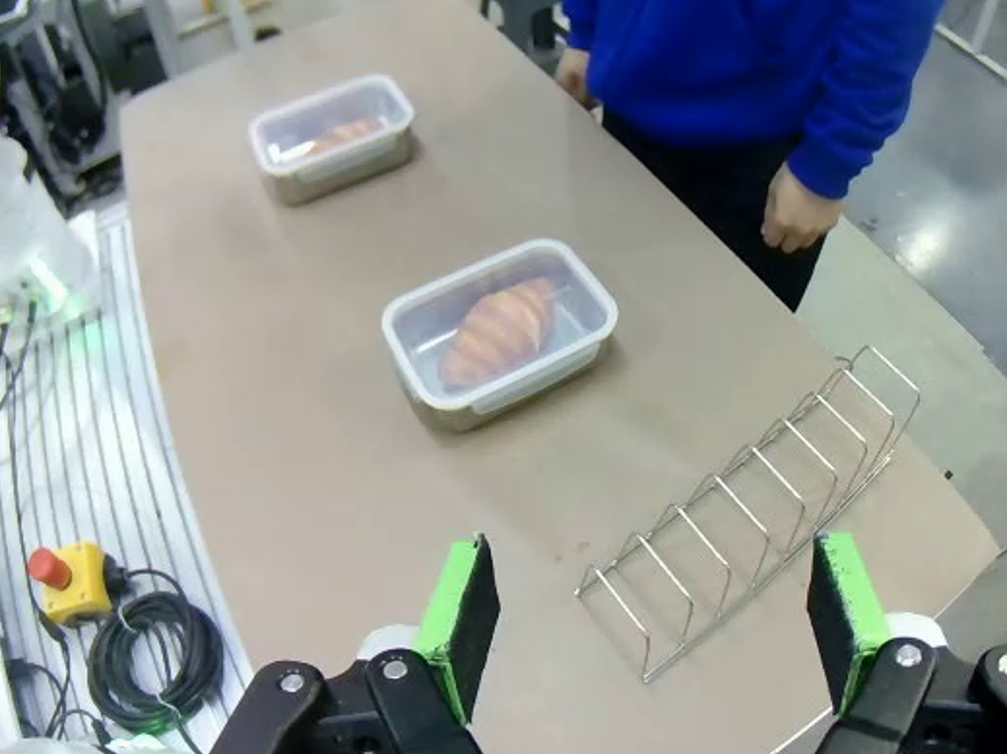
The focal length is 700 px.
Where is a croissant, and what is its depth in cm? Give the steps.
Pixel: (503, 332)
Edge pixels: (440, 359), (552, 308)
Size in pixels = sqrt((552 - 440)**2 + (359 - 308)**2) = 123 px
Actual size ~ 11.7 cm
Depth = focal length * actual size / size in pixels = 700 * 11.7 / 123 = 66.6 cm
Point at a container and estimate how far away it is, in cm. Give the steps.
Pixel: (422, 318)
Edge pixels: (401, 379), (597, 281)
Size in pixels = sqrt((597 - 401)**2 + (379 - 281)**2) = 219 px
Actual size ~ 20.2 cm
Depth = focal length * actual size / size in pixels = 700 * 20.2 / 219 = 64.6 cm
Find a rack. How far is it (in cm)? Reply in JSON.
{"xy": [680, 574], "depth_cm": 53.6}
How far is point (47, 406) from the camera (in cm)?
72.9
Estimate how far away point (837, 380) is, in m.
0.654
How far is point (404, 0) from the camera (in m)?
1.070
